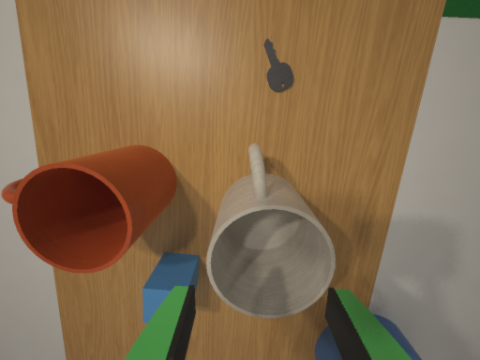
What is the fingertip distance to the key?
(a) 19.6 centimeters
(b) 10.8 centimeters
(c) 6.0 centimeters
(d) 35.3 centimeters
(a)
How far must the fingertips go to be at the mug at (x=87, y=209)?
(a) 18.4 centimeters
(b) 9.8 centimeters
(a)
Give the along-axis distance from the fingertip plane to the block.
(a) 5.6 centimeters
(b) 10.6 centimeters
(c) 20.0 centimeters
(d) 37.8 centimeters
(b)
